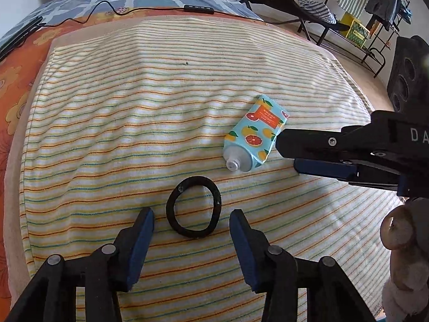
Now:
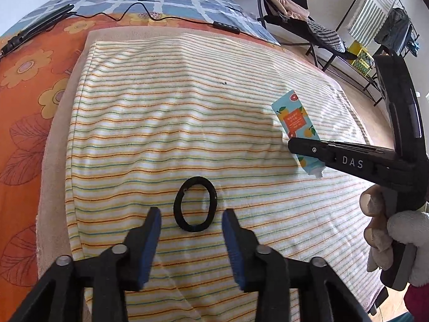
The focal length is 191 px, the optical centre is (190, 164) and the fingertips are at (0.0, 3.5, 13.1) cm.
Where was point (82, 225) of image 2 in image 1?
[33, 238]
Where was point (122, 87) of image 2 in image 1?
[73, 90]
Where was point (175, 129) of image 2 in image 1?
[120, 124]
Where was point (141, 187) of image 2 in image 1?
[83, 195]
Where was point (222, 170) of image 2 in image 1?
[177, 166]
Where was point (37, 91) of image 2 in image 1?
[5, 109]
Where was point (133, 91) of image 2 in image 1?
[83, 92]
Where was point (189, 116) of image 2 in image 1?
[137, 107]
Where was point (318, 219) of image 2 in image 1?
[321, 210]
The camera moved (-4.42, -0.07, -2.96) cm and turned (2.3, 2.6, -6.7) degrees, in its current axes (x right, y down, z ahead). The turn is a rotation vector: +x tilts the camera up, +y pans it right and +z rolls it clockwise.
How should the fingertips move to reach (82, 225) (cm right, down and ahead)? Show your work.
Same point in image 1: (33, 238)
Lens distortion: too large to triangulate
Depth by eye ≈ 11.8 cm
Right of the camera ≈ -7.8 cm
Down from the camera ≈ 4.4 cm
Offset = (right, down, depth) − fingertips = (-7.8, 4.4, 11.8) − (0.0, 3.5, 13.1) = (-7.8, 0.9, -1.3) cm
Would closing now pinch that exact spot? no
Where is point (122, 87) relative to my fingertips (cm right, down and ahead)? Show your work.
Same point in image 1: (73, 90)
Lens distortion: too large to triangulate
Depth by eye ≈ 18.7 cm
Right of the camera ≈ -7.4 cm
Down from the camera ≈ -8.4 cm
Offset = (right, down, depth) − fingertips = (-7.4, -8.4, 18.7) − (0.0, 3.5, 13.1) = (-7.4, -11.9, 5.6) cm
Would closing now pinch that exact spot? no
